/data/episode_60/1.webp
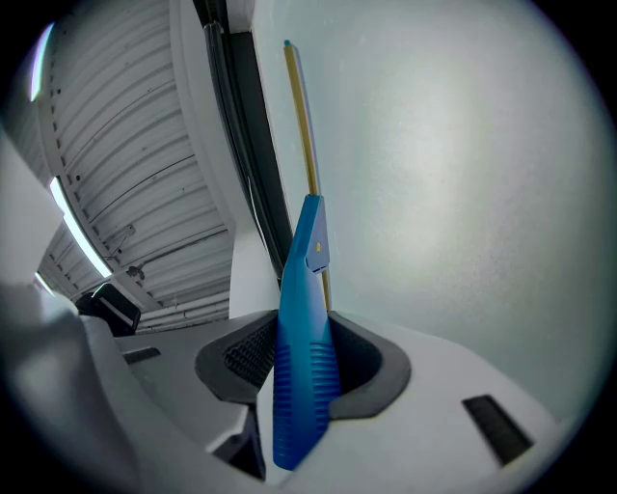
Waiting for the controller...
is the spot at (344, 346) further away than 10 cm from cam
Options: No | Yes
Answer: No
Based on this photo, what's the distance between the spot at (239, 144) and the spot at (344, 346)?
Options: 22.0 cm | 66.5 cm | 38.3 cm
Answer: 38.3 cm
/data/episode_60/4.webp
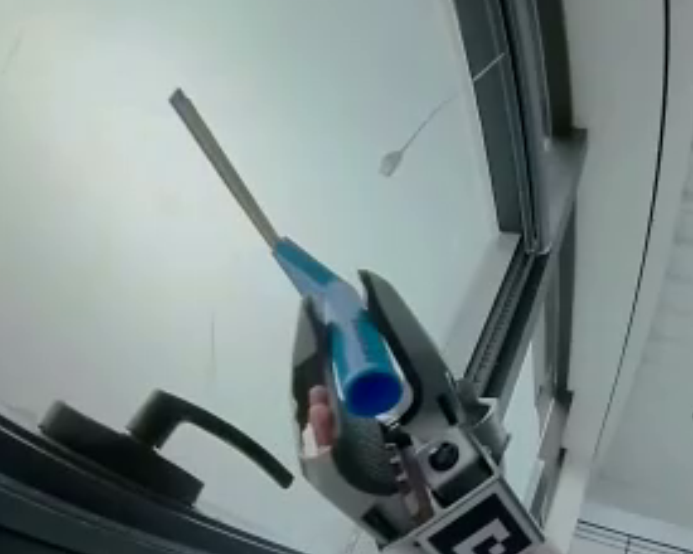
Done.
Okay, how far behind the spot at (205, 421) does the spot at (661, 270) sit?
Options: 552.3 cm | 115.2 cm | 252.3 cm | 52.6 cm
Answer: 115.2 cm
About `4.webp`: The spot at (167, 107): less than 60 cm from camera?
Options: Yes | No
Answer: Yes
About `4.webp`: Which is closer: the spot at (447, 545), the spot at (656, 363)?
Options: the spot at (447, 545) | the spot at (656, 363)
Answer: the spot at (447, 545)
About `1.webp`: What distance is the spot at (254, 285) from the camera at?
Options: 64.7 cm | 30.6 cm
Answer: 64.7 cm
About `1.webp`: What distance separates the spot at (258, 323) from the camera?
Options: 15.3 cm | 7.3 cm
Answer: 7.3 cm
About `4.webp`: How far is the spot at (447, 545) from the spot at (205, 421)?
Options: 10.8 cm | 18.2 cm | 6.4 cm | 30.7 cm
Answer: 18.2 cm
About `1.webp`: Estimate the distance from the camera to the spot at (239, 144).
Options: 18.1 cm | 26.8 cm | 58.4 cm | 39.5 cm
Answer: 26.8 cm
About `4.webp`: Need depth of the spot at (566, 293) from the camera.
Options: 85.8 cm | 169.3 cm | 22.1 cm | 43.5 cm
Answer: 169.3 cm
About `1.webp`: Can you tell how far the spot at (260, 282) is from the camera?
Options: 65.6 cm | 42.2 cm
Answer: 65.6 cm
